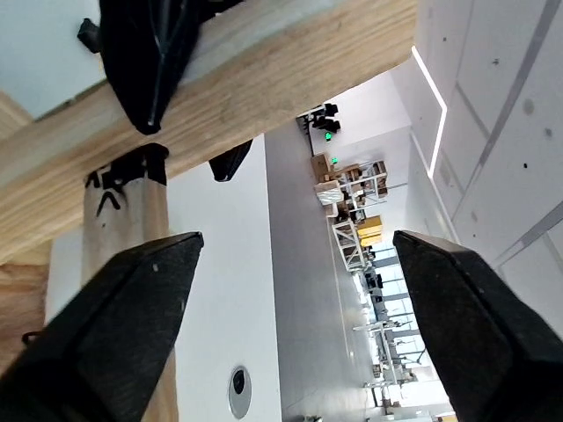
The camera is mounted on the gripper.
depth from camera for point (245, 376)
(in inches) 13
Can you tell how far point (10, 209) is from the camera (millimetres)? 118
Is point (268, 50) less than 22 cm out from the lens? yes
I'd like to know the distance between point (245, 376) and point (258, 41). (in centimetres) 36
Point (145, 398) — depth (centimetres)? 7
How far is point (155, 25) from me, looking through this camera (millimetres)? 88
